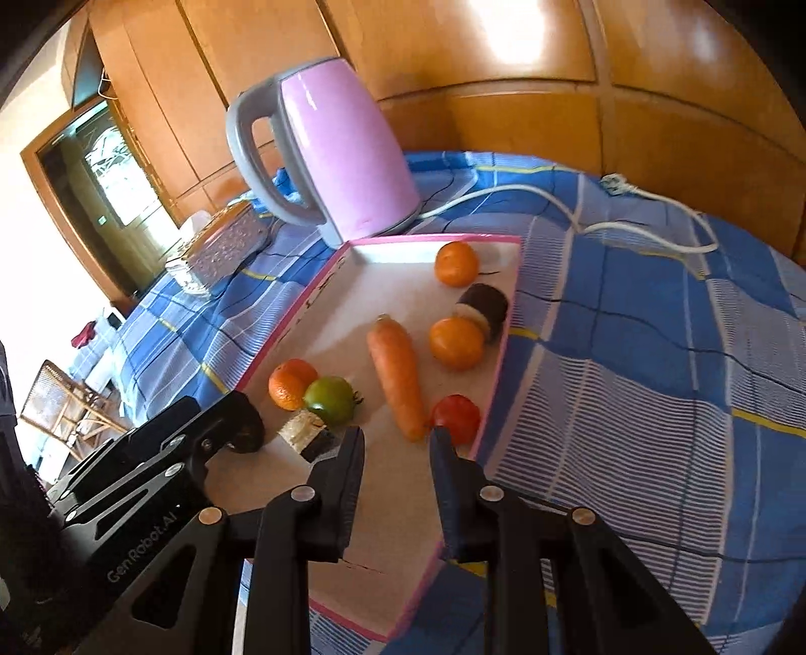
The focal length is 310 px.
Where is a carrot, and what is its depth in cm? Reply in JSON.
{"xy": [387, 339], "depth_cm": 21.3}
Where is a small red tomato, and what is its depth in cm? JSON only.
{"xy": [454, 412], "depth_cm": 16.7}
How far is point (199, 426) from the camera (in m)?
0.111
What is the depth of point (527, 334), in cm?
21.4
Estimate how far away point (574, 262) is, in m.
0.237
